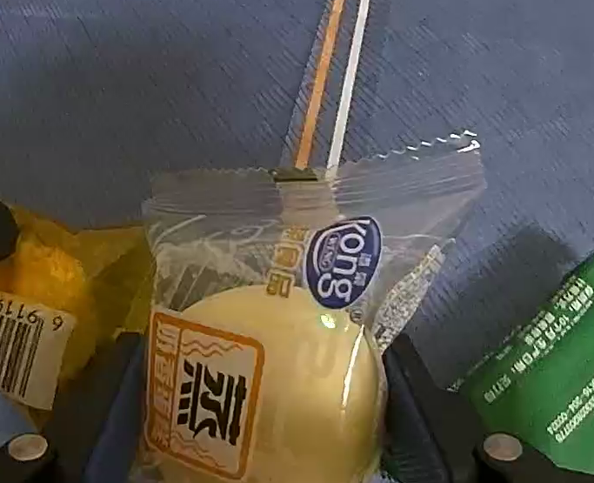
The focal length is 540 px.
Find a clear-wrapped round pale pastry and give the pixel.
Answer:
[279,404]

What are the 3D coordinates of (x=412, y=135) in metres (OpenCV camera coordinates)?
(0.036, -0.032, 0.160)

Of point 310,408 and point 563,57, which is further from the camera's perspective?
point 563,57

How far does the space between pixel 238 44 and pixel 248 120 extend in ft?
0.113

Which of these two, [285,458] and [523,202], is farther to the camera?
[523,202]

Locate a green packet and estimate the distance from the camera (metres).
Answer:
(579, 369), 0.106 metres

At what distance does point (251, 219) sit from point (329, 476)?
0.053 meters

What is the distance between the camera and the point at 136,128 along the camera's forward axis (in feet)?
0.574

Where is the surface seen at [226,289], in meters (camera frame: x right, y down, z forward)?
(-0.013, 0.009, 0.099)

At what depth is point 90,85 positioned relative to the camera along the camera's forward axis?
0.611ft

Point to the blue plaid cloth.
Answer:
(523,99)

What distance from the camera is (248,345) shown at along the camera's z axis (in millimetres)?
93

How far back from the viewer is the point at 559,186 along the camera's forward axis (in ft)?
0.484

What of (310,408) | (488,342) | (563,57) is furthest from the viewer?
(563,57)

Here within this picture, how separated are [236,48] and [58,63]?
0.077 m

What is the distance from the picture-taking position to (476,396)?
10.8 centimetres

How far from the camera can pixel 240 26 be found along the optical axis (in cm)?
18.6

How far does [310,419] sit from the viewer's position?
0.307 ft

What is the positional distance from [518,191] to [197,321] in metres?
0.103

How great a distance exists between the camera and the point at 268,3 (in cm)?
18.9
